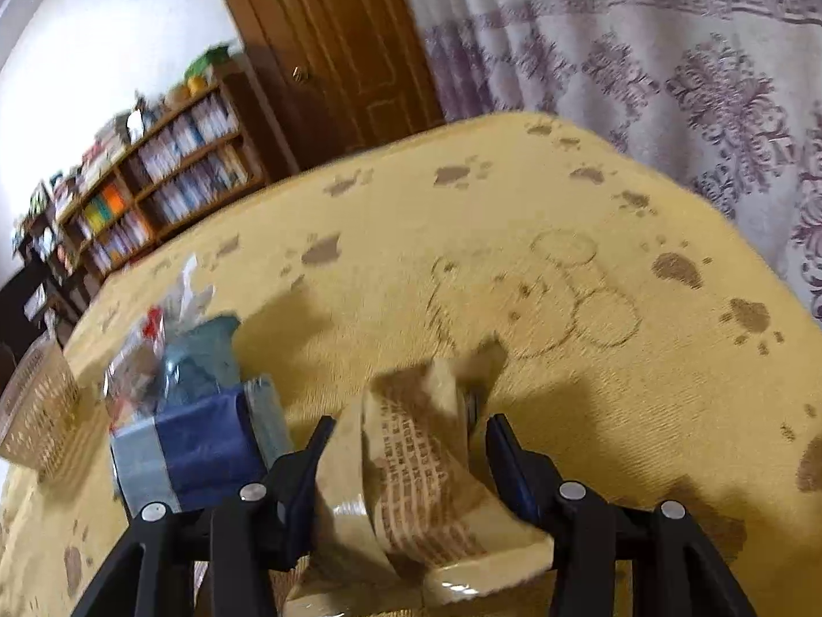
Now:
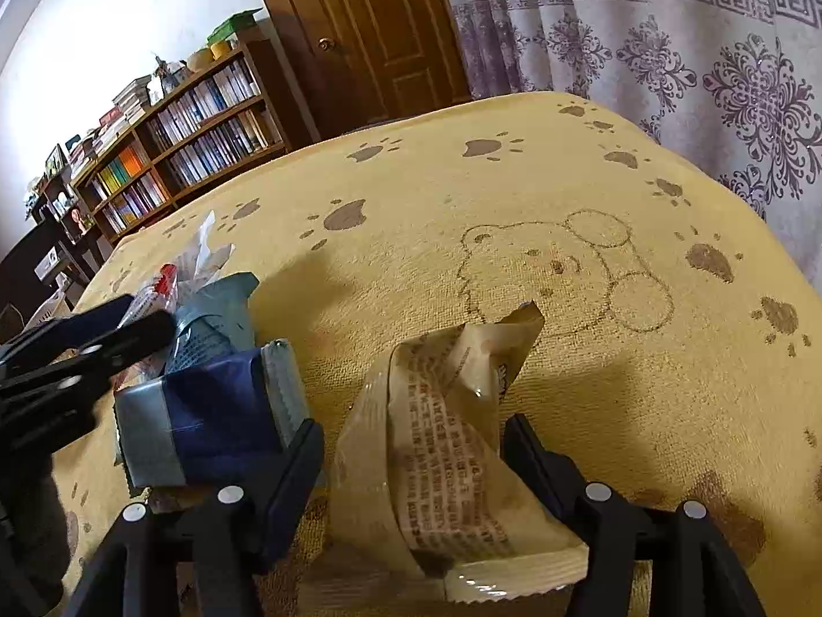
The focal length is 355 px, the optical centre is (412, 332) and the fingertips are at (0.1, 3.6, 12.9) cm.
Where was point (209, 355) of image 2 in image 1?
[197, 393]
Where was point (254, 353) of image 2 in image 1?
[239, 390]
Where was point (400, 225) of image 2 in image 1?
[373, 258]
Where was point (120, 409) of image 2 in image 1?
[116, 446]
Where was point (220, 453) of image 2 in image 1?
[212, 484]
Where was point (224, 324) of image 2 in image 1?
[211, 362]
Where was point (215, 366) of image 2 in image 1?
[204, 403]
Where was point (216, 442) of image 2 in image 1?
[207, 474]
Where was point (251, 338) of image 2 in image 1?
[236, 374]
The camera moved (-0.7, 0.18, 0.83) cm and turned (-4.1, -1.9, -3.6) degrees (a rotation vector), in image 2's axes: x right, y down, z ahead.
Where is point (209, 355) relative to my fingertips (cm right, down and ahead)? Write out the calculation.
In image 1: (197, 393)
Lens distortion: too large to triangulate
Depth ≈ 14.9 cm
Right of the camera ≈ -9.7 cm
Down from the camera ≈ 1.1 cm
Offset = (right, down, depth) − fingertips = (-9.7, 1.1, 14.9) − (0.1, 3.6, 12.9) = (-9.8, -2.5, 2.0) cm
Between the fingers? no
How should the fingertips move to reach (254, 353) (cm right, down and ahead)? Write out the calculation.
In image 1: (239, 390)
Lens distortion: too large to triangulate
Depth ≈ 12.8 cm
Right of the camera ≈ -6.1 cm
Down from the camera ≈ 0.8 cm
Offset = (right, down, depth) − fingertips = (-6.1, 0.8, 12.8) − (0.1, 3.6, 12.9) = (-6.2, -2.8, -0.1) cm
Between the fingers? no
